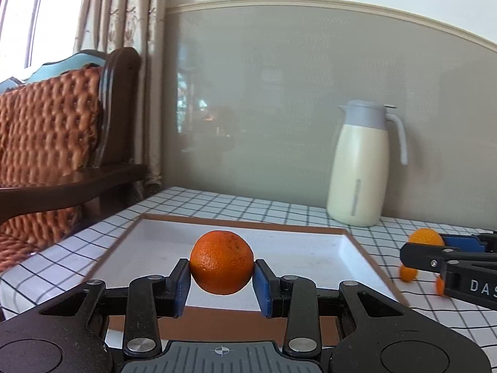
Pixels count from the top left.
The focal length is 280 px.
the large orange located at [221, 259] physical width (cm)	3.3
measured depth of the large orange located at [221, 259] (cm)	13.4
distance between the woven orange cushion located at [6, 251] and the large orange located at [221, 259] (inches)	31.3
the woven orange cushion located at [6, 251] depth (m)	0.609
